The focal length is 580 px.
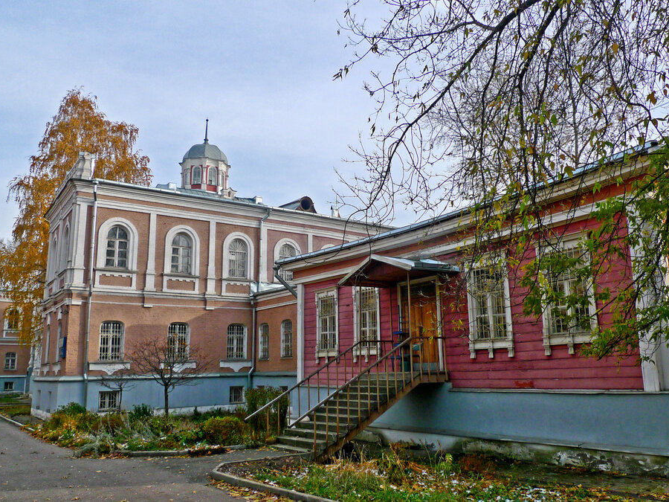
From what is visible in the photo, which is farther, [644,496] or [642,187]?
[644,496]

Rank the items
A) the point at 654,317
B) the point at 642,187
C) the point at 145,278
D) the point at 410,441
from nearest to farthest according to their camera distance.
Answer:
1. the point at 642,187
2. the point at 654,317
3. the point at 410,441
4. the point at 145,278

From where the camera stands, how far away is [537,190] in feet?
21.1

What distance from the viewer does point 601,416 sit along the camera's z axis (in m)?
9.53

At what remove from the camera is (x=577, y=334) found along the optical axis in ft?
33.0

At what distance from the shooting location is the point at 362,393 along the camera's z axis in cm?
1249

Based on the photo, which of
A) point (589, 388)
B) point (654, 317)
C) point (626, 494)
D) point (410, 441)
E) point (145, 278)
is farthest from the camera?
point (145, 278)

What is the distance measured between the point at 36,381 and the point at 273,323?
390 inches

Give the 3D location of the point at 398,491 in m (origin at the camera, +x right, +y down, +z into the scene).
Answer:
(0.85, 3.20, 7.68)

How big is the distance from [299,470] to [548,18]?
7736mm

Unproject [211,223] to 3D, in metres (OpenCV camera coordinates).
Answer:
(-5.22, -1.17, 24.93)

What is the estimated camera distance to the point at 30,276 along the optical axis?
84.1 feet

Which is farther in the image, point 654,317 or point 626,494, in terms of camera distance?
point 626,494

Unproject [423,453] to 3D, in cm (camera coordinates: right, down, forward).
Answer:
(179, 406, 1158)

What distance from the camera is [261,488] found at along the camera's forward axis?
8.56 m

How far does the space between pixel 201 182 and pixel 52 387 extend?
636 inches

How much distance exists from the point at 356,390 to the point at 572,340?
4.86 meters

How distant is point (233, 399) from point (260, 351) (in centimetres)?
220

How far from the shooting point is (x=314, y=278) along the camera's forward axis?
16.2 m

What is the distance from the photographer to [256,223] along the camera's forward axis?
2630cm

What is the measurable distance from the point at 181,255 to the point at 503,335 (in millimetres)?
16116

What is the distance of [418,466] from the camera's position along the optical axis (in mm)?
9087
